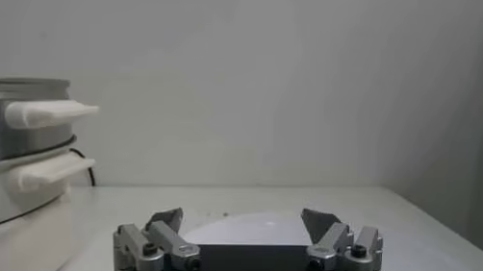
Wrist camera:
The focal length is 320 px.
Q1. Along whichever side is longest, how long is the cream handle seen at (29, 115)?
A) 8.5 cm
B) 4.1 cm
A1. A)

